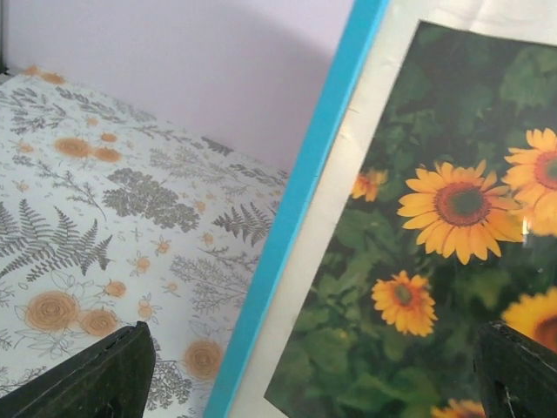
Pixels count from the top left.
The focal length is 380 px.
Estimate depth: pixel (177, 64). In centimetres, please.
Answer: 58.0 cm
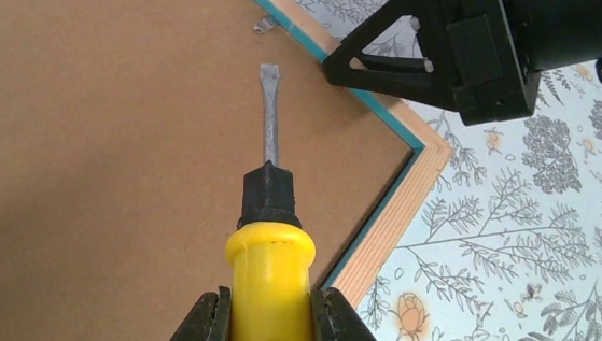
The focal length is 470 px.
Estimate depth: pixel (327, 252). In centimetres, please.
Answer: 23.0 cm
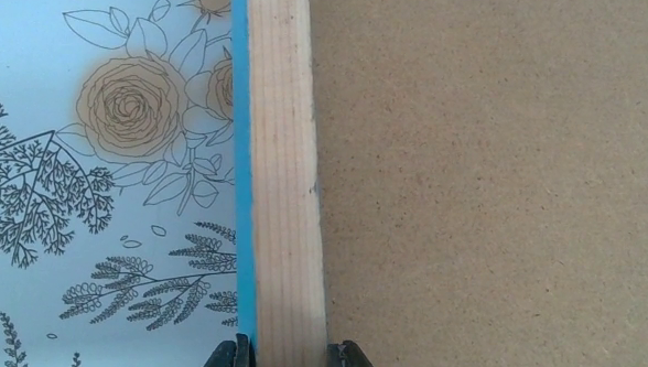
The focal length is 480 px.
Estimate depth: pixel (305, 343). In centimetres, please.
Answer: 8.3 cm
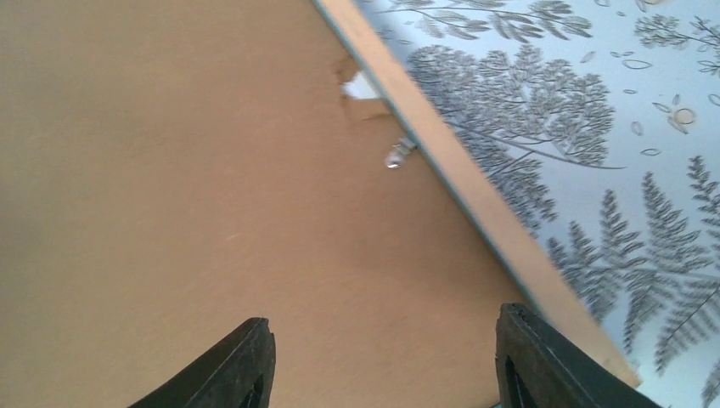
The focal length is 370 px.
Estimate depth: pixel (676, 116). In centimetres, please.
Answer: 16.2 cm
